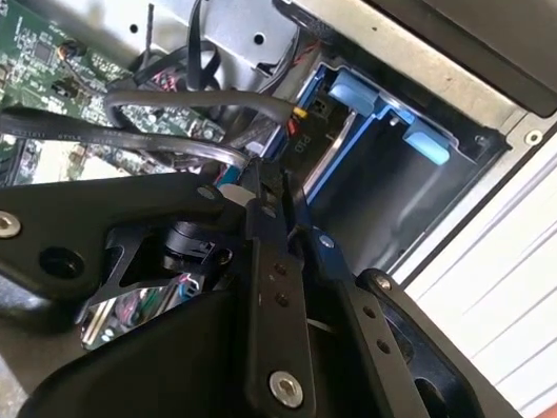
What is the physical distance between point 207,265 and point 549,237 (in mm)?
317

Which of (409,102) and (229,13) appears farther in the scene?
(229,13)

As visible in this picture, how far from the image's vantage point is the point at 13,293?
0.062 metres

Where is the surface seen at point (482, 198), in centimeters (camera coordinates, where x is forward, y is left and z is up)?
(14.6, -7.0, 0.4)

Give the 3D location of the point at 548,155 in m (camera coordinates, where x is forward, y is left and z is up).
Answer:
(0.303, -0.191, 0.038)

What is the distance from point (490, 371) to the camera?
1.283 ft

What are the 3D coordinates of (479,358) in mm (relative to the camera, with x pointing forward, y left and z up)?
(386, -182, -136)

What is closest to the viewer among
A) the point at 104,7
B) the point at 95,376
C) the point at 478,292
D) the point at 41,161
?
the point at 95,376

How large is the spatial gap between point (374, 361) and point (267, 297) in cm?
2.3

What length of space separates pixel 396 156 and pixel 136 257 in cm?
17.7

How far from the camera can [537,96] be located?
130 millimetres

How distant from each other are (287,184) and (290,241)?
0.025m

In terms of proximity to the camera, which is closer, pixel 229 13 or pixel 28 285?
pixel 28 285

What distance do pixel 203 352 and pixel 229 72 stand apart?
25.1 cm

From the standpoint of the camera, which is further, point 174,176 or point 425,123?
point 425,123

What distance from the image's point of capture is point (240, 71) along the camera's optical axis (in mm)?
290

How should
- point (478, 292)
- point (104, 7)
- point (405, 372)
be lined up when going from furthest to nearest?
point (478, 292), point (104, 7), point (405, 372)

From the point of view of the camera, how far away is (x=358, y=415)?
72 mm

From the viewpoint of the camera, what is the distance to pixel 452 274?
352 millimetres

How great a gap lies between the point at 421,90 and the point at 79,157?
0.882ft

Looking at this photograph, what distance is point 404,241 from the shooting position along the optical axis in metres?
0.179

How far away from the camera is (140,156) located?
310 millimetres

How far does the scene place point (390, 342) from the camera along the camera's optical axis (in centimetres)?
8.6
